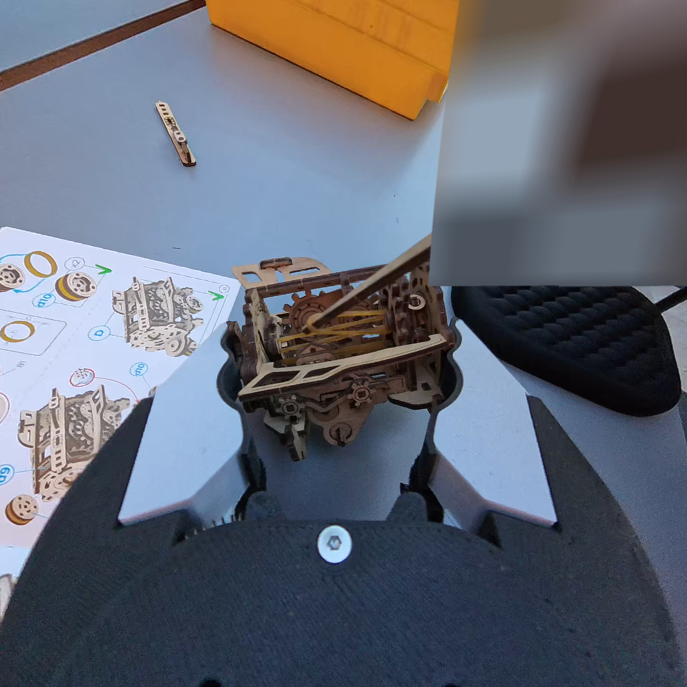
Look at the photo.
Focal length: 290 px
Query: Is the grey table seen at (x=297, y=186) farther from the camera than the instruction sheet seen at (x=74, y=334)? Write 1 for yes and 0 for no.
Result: 1
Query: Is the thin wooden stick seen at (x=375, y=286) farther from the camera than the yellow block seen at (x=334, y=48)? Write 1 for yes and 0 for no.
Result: 0
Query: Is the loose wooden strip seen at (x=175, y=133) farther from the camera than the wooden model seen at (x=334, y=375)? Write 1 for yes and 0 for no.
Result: 1
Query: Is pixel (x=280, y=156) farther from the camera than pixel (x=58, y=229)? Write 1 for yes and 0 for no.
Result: 1
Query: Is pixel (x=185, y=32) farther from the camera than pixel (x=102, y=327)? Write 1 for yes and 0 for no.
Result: 1
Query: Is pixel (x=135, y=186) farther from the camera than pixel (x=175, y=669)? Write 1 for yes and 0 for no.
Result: 1
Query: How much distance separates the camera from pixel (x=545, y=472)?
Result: Looks like 6.5 cm.
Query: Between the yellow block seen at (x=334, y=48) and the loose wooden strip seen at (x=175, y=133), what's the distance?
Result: approx 21.2 cm
